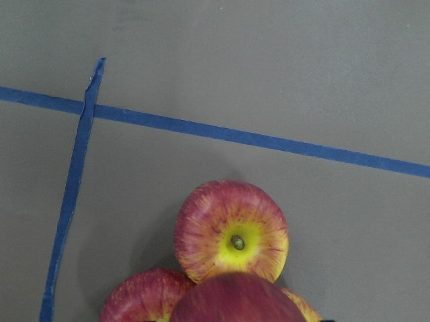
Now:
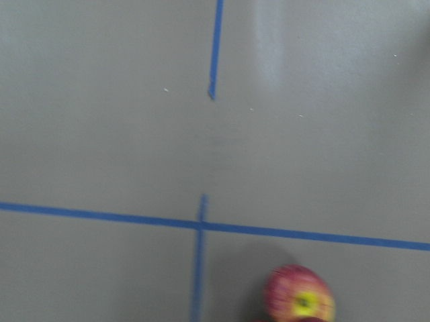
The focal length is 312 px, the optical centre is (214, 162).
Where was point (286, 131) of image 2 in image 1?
out of view
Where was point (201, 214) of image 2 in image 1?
[92, 91]
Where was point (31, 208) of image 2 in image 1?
out of view
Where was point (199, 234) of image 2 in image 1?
[85, 123]
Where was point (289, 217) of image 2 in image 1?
[241, 110]
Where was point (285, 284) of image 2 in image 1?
[209, 207]
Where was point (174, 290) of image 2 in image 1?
[32, 210]
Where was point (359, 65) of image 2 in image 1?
out of view
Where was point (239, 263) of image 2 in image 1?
[148, 176]
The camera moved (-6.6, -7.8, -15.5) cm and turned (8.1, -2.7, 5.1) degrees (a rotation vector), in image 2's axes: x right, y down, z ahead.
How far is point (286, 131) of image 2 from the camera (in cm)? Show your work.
Same point in image 1: out of view, so can't triangulate
Depth by eye ≈ 42.2 cm
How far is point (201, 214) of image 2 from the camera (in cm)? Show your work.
Same point in image 1: (92, 91)
Lens distortion: small
Without the rotation = (92, 91) rotated by (-8.1, 2.7, -5.1) degrees = (107, 147)
Disparity in x = 107 - 201 = -94 px
Pixels from centre = 107 - 214 = -107 px
Depth = (focal length × move right - pixels from centre × move ahead) / disparity = (312 × (-6.6) - (-107) × (-15.5)) / (-94) = (-2059.2 - 1658.5) / (-94) = -3717.7 / (-94) = 39.5 cm
